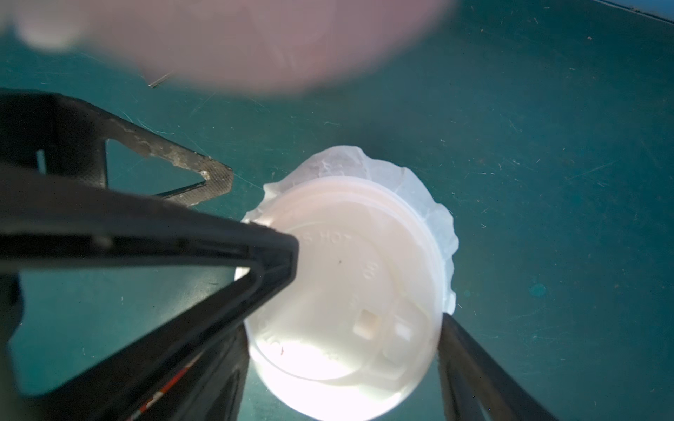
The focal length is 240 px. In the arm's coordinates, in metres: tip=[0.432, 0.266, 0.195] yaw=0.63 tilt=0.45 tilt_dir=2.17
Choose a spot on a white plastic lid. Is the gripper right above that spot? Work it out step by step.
White plastic lid: at (342, 336)
Going straight down, the gripper lands at: (337, 336)
Gap right in the image ~ 0.002 m
Gap up in the image ~ 0.004 m
Image right, in the arm's axes = (cos(yaw), sin(yaw)) = (cos(0.63), sin(0.63)) = (0.808, 0.589)
Image up, in the arm's axes = (-sin(yaw), cos(yaw)) = (-0.589, 0.808)
Move = gap right * image right + gap up * image up = 0.002 * (0.808, 0.589) + 0.004 * (-0.589, 0.808) = (-0.001, 0.004) m
Target = tip + move = (0.432, 0.266) + (-0.001, 0.004) = (0.431, 0.270) m
Length of the move = sqrt((-0.001)**2 + 0.004**2) = 0.004 m
Lined up (within 0.02 m)? 0.004 < 0.02, so yes
